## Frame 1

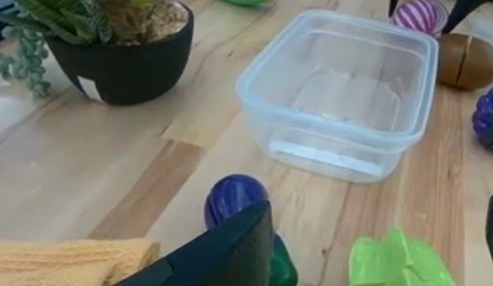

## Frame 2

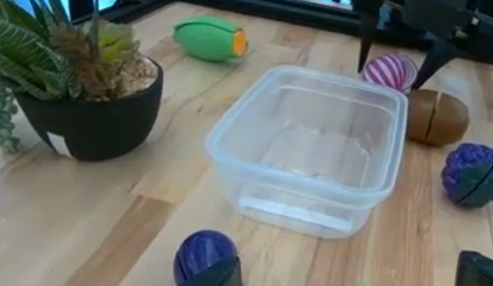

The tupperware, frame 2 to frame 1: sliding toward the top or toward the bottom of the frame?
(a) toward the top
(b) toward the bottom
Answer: (a) toward the top
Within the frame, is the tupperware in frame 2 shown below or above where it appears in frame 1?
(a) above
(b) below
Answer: (b) below
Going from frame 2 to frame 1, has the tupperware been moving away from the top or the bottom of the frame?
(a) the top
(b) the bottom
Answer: (b) the bottom
